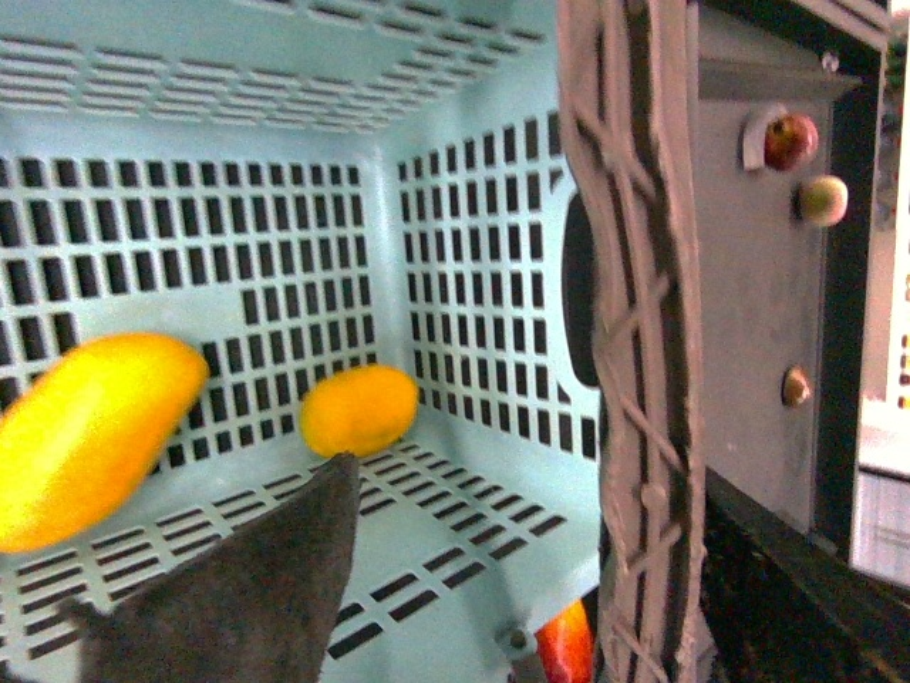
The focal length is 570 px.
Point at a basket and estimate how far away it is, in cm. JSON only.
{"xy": [469, 285], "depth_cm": 35.7}
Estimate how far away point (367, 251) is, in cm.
38.6
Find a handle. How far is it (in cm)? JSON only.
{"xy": [640, 357], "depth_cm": 7.7}
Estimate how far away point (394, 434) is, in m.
0.387
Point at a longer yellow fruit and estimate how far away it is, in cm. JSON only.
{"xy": [90, 434], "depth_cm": 25.5}
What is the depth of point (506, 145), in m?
0.313
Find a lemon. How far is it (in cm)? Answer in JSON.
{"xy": [359, 410], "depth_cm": 36.1}
